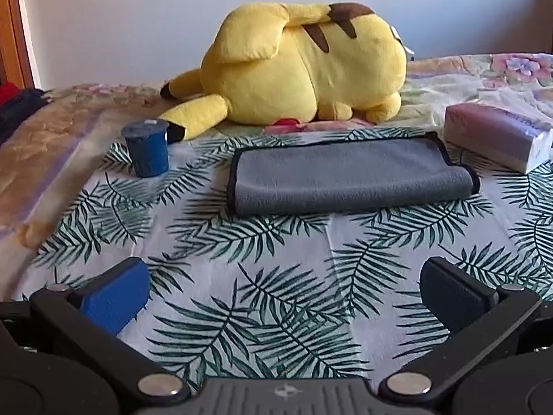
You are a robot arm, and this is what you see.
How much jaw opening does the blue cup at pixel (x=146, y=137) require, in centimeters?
~5.2 centimeters
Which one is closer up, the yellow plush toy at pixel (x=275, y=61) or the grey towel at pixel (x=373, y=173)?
the grey towel
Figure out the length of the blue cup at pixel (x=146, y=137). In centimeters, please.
~7.5 centimeters
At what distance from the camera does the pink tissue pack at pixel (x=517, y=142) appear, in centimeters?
~49.6 centimeters
